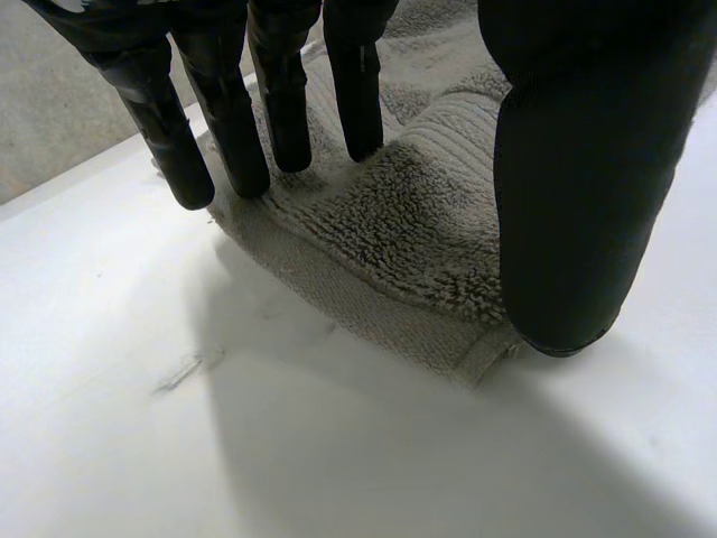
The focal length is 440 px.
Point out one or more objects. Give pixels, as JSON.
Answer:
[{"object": "towel", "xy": [415, 224]}]

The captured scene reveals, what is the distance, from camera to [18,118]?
1.803 ft

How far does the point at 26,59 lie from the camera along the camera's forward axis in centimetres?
53.0

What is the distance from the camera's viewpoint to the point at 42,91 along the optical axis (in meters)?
0.548

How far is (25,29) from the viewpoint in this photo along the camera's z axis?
1.699 feet
